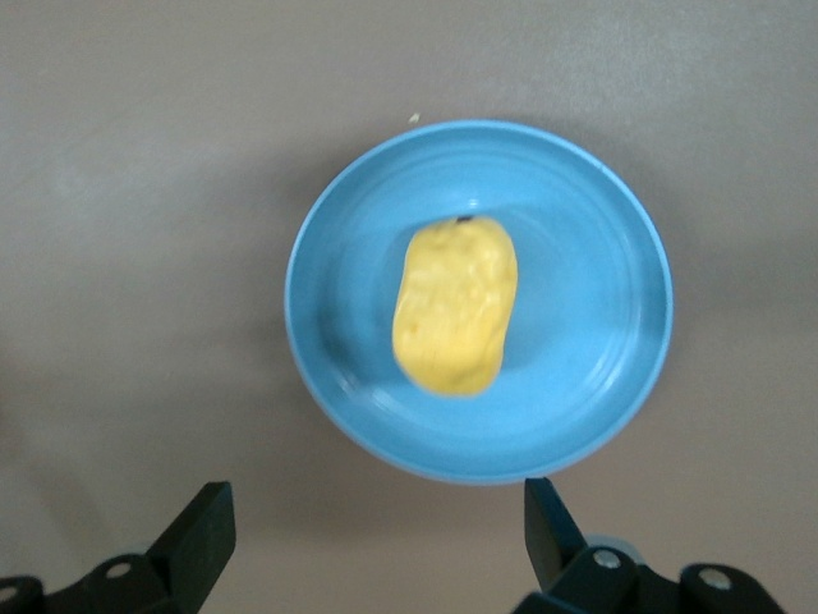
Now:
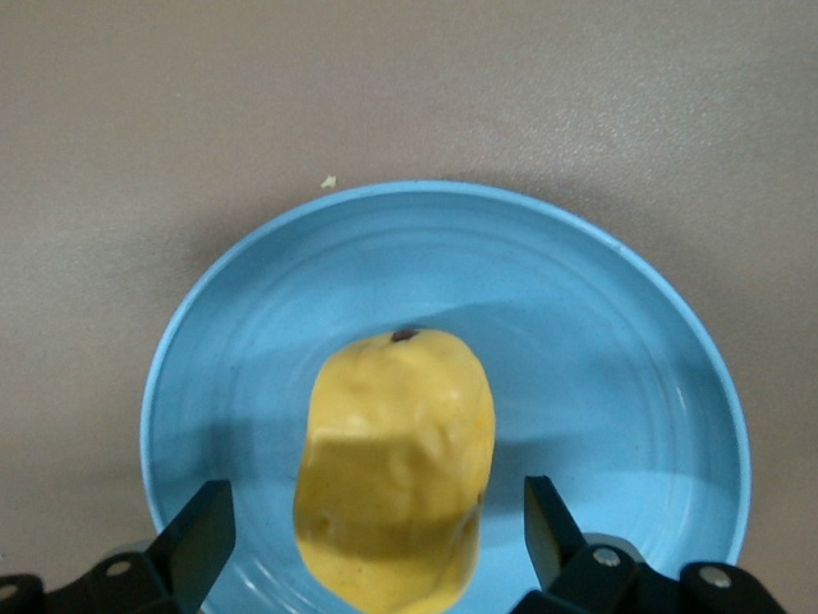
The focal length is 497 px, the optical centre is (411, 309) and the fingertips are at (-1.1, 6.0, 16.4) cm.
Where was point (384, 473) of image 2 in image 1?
[452, 297]
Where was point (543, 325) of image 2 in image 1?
[552, 220]
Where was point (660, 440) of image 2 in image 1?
[621, 301]
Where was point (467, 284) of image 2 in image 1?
[504, 191]
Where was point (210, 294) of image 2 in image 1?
[337, 192]
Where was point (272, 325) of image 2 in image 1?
[372, 215]
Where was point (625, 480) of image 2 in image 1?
[596, 327]
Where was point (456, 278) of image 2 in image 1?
[497, 186]
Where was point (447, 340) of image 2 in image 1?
[492, 222]
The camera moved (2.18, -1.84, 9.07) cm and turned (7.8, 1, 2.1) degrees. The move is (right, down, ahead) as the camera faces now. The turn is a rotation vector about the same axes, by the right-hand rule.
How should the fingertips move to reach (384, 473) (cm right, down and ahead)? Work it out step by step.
In image 1: (452, 297)
Lens distortion: small
Without the rotation = (452, 297) rotated by (-7.8, -1, -2.1) degrees = (444, 364)
Shift in y = 364 − 473 = -109 px
Pixels from centre = 364 − 309 = 55 px
Depth = (focal length × move down − pixels from centre × move ahead) / shift = (497 × (-1.84) − 55 × 9.07) / (-109) = (-914.48 − 498.85) / (-109) = -1413.33 / (-109) = 13.0 cm
Right of the camera = (x − centre x) × depth / focal length = (384 − 411) × 13.0 / 497 = -0.7 cm
Down from the camera = (y − centre y) × depth / focal length = (473 − 309) × 13.0 / 497 = 4.3 cm
Offset = (right, down, depth) − fingertips = (-0.7, 4.3, 13.0) − (-1.1, 6.0, 16.4) = (0.4, -1.7, -3.4) cm
Is that point where the fingertips would close? no
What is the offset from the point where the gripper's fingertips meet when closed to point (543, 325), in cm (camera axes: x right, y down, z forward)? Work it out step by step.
In image 1: (552, 220)
Lens distortion: small
Without the rotation = (552, 220) rotated by (-7.8, -1, -2.1) degrees = (539, 284)
Shift in y = 284 − 325 = -41 px
Pixels from centre = 284 − 309 = -25 px
Depth = (focal length × move down − pixels from centre × move ahead) / shift = (497 × (-1.84) − (-25) × 9.07) / (-41) = (-914.48 − (-226.75)) / (-41) = -687.73 / (-41) = 16.8 cm
Right of the camera = (x − centre x) × depth / focal length = (543 − 411) × 16.8 / 497 = 4.5 cm
Down from the camera = (y − centre y) × depth / focal length = (325 − 309) × 16.8 / 497 = 0.5 cm
Offset = (right, down, depth) − fingertips = (4.5, 0.5, 16.8) − (-1.1, 6.0, 16.4) = (5.6, -5.5, 0.4) cm
Is that point where the fingertips would close? no
